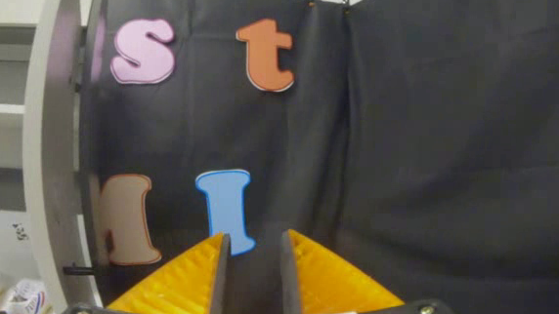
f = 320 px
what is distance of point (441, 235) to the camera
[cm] about 69.3 cm
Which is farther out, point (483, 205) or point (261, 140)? point (261, 140)
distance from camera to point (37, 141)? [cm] about 17.1 cm
